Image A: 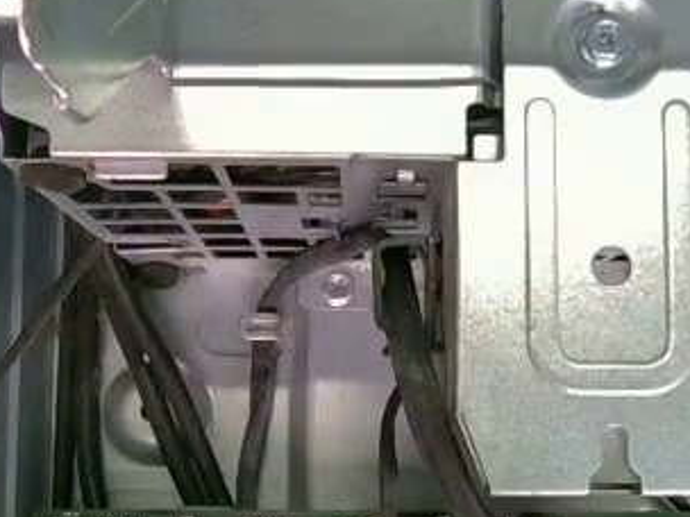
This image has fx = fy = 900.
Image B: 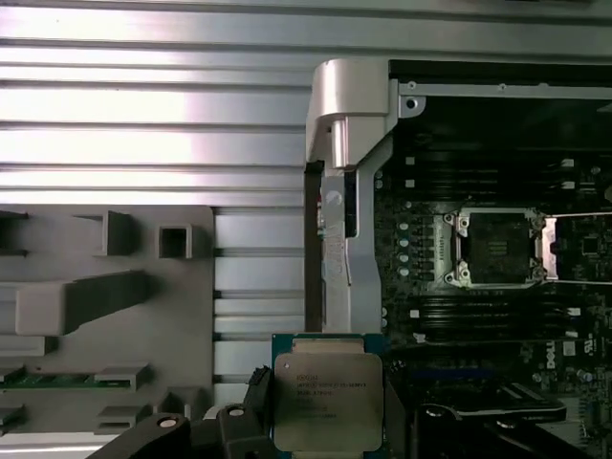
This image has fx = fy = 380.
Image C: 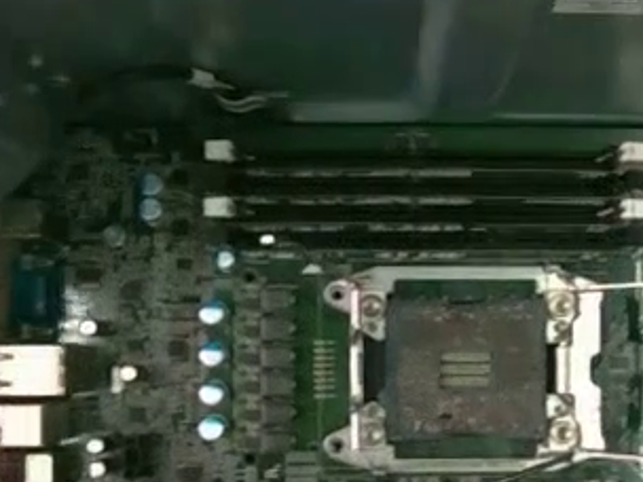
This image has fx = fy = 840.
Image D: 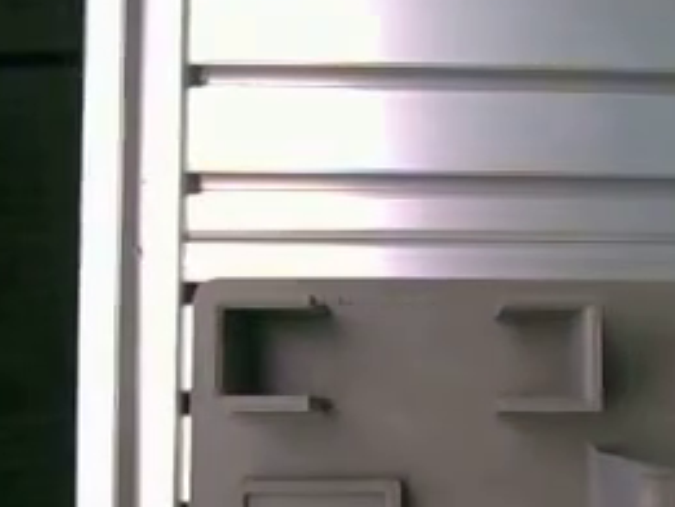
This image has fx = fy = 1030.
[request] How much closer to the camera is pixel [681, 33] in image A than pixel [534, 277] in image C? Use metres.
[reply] 0.156
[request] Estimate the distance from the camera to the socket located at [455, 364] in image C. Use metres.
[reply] 0.302
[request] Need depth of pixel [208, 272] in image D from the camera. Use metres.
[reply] 0.386
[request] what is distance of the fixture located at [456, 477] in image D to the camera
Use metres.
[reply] 0.358
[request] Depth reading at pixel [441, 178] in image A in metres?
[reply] 0.156
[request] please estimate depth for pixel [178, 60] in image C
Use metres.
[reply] 0.266
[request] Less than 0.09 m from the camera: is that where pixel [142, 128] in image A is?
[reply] no
